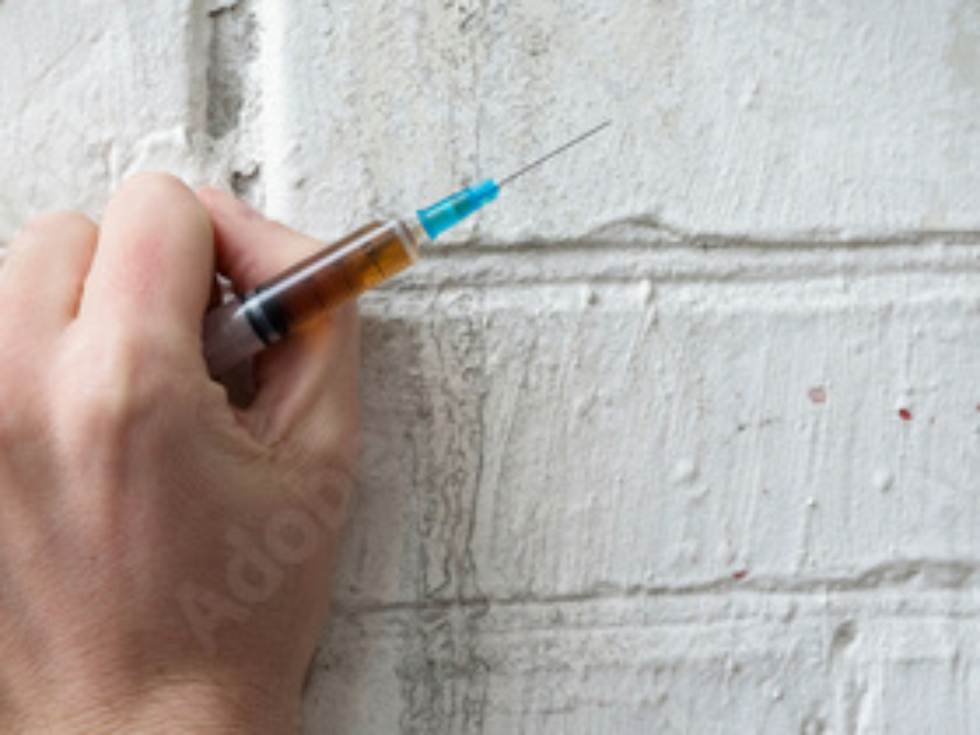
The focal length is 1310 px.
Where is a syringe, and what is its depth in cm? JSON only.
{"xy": [341, 271], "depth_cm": 26.1}
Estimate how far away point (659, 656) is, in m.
0.295
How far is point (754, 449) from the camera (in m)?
0.294
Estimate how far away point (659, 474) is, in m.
0.293
